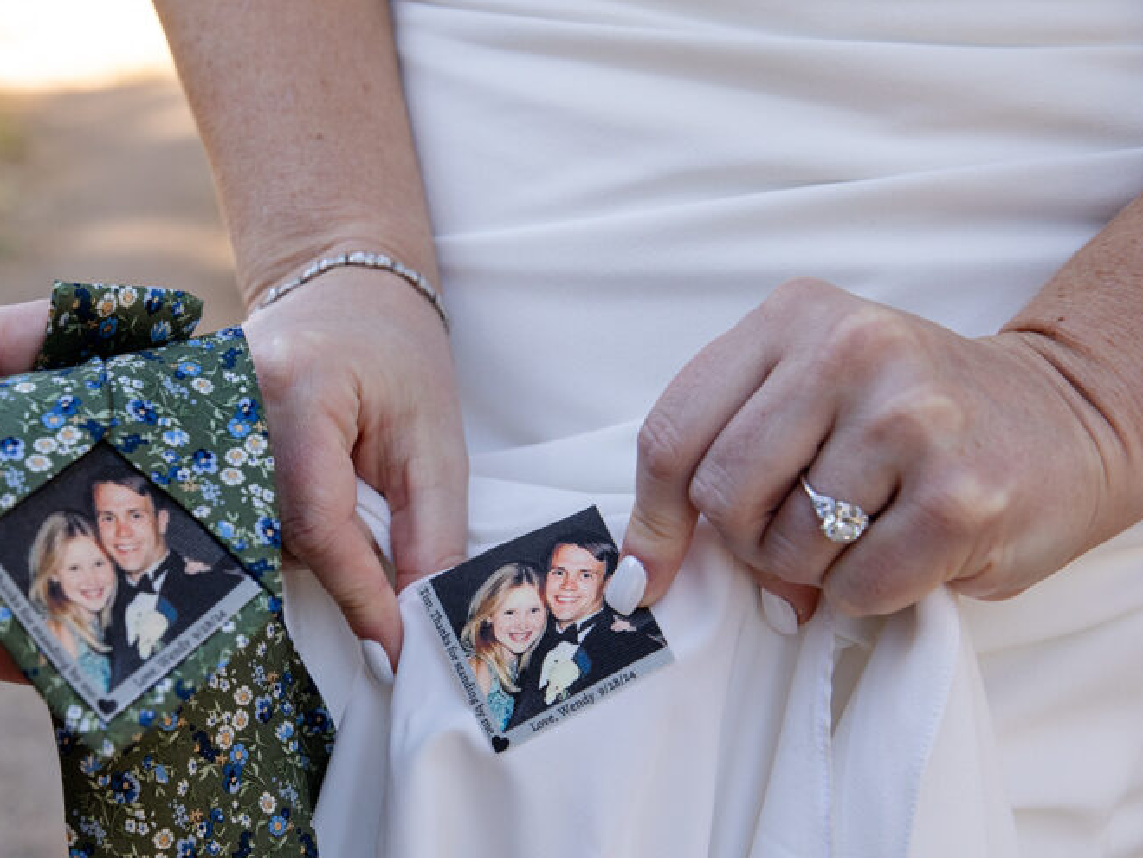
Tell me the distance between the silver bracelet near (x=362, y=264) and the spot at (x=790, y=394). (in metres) I'd say 0.134 m.
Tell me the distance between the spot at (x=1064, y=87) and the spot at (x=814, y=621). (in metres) I'd say 0.142 m.
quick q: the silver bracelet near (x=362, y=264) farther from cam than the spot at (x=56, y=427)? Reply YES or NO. YES
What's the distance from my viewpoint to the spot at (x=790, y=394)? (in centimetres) 49.4 cm, roughly.
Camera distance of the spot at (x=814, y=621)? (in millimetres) Roughly 523 mm.
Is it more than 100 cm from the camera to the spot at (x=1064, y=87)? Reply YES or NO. NO
